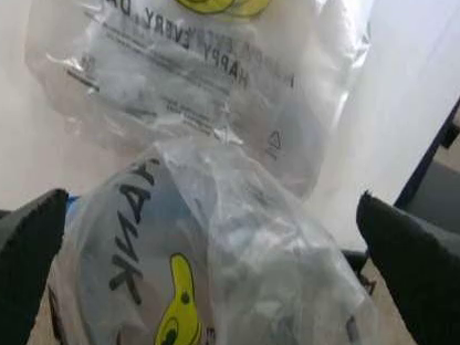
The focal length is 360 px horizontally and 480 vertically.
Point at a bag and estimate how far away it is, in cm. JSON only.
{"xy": [229, 38], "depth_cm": 44.0}
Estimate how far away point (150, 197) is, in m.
0.302
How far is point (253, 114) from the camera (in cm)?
44.6
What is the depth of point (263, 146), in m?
0.447
